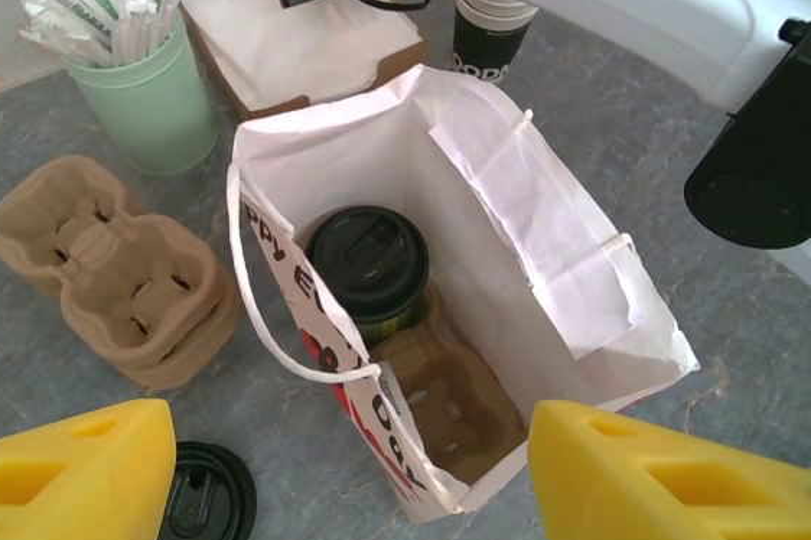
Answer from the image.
Operator: From the camera's view, does the black lid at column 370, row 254 sit to the right or to the left of the brown cardboard carrier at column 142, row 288?
Robot: Right
Operator: Please say whether the brown cardboard carrier is narrow enough for gripper fingers that open to 0.19 metres. Reply YES or NO.
Robot: YES
